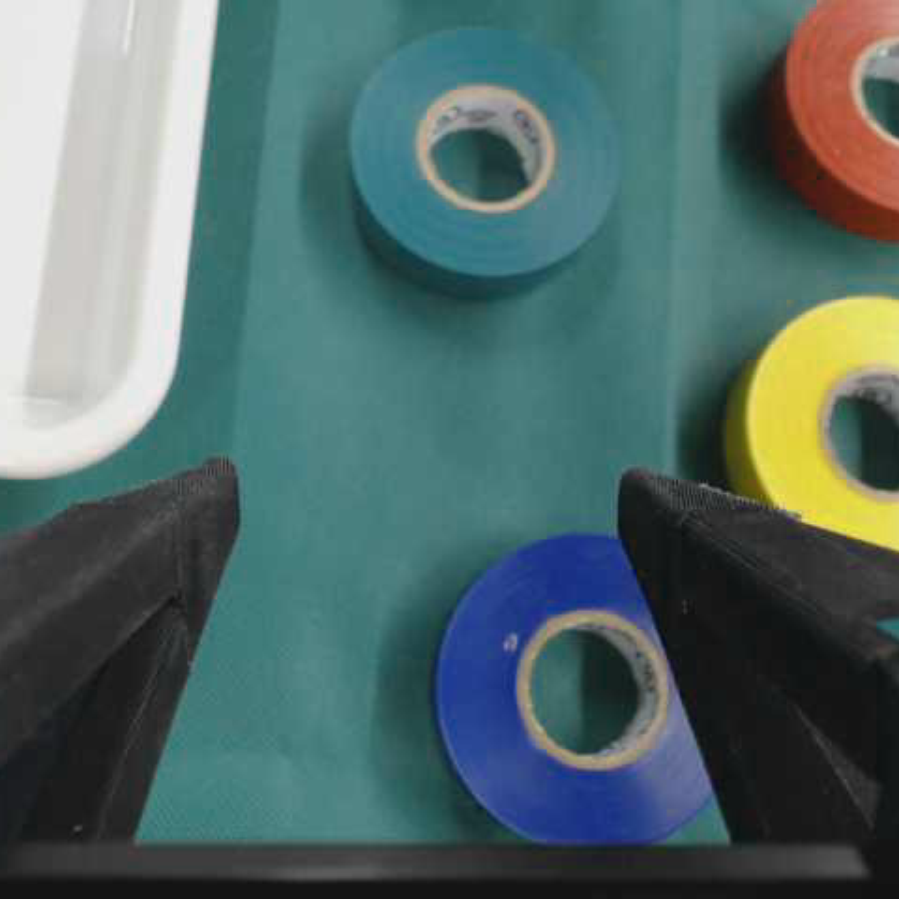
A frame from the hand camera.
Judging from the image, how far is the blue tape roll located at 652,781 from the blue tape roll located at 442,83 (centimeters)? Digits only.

18.6

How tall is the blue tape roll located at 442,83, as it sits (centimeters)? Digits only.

1.8

